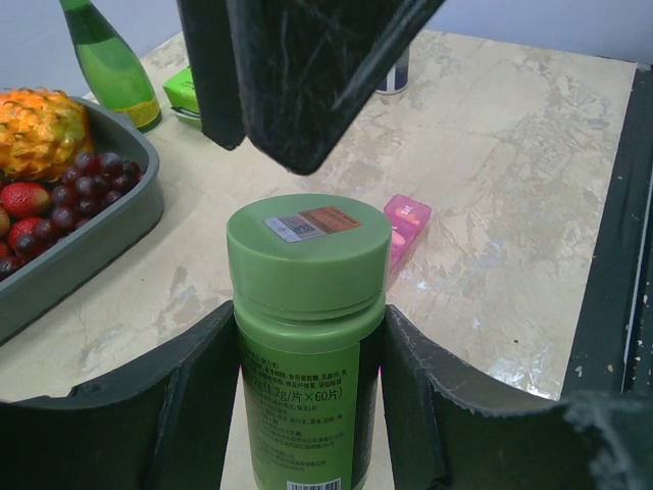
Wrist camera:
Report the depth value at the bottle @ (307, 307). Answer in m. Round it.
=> Approximately 0.10 m
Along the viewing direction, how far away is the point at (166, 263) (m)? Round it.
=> Approximately 0.39 m
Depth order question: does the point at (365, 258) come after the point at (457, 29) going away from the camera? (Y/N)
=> N
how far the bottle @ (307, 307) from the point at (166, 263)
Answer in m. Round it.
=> Approximately 0.32 m
